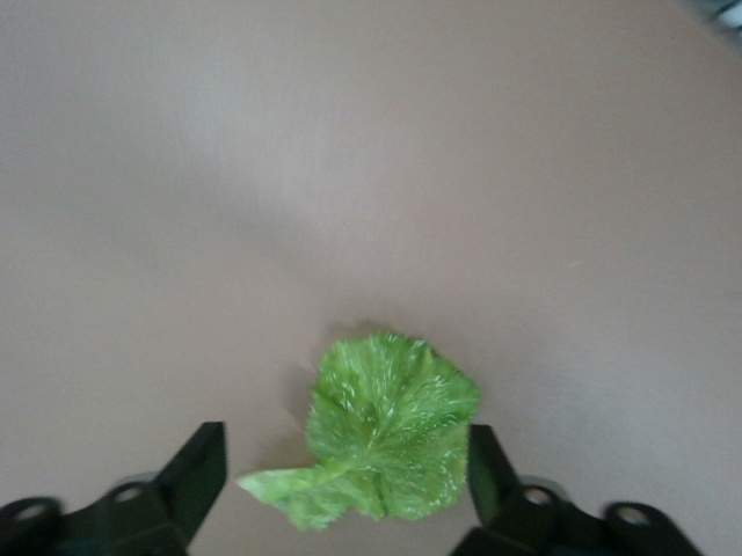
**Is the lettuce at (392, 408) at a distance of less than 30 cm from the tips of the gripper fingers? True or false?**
True.

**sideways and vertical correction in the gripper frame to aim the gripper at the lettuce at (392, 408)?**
Right 2.2 cm, down 3.2 cm.

